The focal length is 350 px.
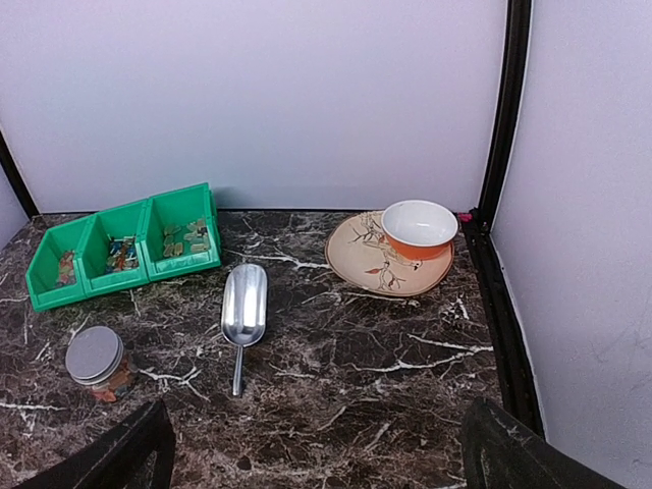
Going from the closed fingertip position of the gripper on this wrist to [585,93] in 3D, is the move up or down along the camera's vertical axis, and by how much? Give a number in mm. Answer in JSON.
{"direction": "up", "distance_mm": 224}

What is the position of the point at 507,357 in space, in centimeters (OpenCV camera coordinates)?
(25.8, 15.1, 40.6)

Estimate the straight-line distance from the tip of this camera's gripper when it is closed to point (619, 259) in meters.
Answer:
0.336

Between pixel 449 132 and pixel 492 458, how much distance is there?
1.910 ft

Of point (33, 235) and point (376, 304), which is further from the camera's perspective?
point (33, 235)

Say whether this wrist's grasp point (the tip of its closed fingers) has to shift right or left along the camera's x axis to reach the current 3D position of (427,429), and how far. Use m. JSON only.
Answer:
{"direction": "right", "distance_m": 0.123}

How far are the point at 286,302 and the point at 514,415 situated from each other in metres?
0.349

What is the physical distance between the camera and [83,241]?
0.518 m

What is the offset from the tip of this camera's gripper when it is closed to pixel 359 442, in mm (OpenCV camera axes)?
(46, 162, 243)

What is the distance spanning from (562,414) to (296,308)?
388mm

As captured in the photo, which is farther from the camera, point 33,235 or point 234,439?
point 33,235

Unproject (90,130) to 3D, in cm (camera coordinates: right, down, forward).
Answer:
(-50.6, -25.5, 63.9)

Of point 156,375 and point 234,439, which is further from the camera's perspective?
point 156,375

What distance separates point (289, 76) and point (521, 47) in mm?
380

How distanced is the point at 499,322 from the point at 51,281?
778mm

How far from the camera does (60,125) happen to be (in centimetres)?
63.3

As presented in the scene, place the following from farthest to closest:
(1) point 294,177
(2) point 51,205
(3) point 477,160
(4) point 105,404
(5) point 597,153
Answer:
(2) point 51,205 → (1) point 294,177 → (3) point 477,160 → (4) point 105,404 → (5) point 597,153

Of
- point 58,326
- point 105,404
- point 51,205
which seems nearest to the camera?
point 105,404

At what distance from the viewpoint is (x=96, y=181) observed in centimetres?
73.0

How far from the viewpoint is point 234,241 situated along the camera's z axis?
2.024 feet

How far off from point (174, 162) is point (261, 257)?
0.295 metres

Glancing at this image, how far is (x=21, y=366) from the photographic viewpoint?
16.15 inches

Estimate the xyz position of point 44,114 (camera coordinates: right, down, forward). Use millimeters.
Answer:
(-648, -310, 615)

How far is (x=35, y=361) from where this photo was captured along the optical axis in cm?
41.9

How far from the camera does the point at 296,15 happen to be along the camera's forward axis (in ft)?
1.535

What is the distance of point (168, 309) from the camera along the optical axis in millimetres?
501

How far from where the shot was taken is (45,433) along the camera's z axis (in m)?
0.329
